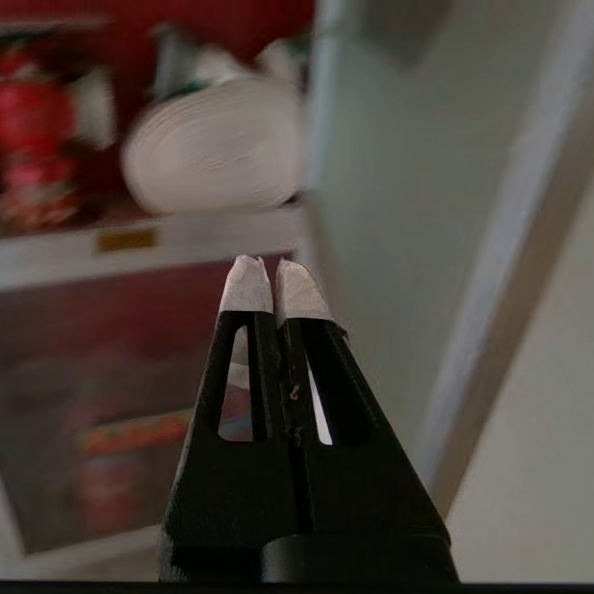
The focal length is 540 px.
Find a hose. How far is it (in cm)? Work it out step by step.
Pixel: (215, 153)
Edge pixels: (123, 149), (301, 136)
Size in pixels = sqrt((301 - 123)^2 + (149 - 136)^2) = 178 px
Actual size ≈ 26.3 cm
Distance from the camera = focal length * actual size / size in pixels = 540 * 26.3 / 178 = 79.8 cm
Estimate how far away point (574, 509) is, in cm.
55.4
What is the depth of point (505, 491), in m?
0.637
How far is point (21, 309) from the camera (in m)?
0.810
